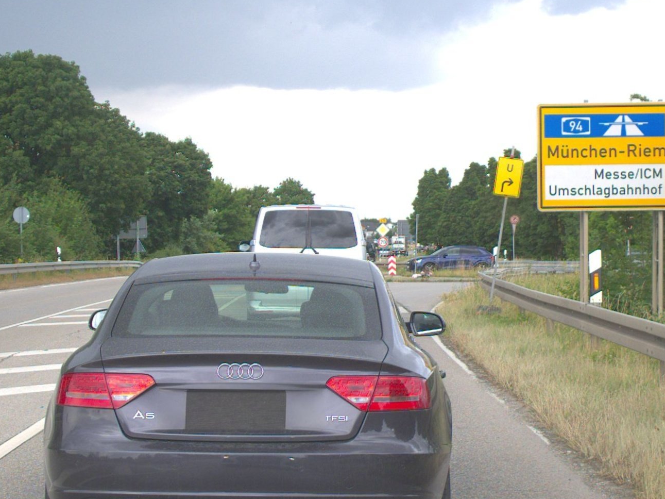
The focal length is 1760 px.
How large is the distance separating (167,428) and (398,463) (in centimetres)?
94

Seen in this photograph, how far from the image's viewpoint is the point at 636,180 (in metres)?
24.7

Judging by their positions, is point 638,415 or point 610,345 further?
point 610,345

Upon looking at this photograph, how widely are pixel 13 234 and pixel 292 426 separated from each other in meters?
56.1

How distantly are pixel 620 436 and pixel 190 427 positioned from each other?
5461 millimetres

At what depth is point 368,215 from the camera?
26123 millimetres

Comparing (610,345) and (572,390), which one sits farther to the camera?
(610,345)

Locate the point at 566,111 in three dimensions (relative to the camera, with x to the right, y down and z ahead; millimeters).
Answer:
(3278, -1930, 24789)

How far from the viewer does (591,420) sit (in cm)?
1303

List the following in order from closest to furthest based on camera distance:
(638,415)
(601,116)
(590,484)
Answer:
(590,484)
(638,415)
(601,116)

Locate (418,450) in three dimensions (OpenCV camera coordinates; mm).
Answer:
(347, 805, 7119)

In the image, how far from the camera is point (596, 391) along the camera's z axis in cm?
1476

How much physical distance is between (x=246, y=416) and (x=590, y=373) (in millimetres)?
9851

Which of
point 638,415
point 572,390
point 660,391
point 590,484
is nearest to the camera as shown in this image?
point 590,484

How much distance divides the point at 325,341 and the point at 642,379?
28.0ft

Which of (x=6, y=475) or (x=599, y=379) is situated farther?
(x=599, y=379)

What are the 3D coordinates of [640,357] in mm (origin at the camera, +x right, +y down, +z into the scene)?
(3054, 1062, 17533)

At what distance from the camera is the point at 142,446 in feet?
23.2

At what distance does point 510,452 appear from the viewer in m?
12.2

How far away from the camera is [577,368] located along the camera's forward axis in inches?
666

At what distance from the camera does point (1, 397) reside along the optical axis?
632 inches

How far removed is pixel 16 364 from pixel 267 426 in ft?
45.0

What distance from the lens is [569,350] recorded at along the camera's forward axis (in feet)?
61.5
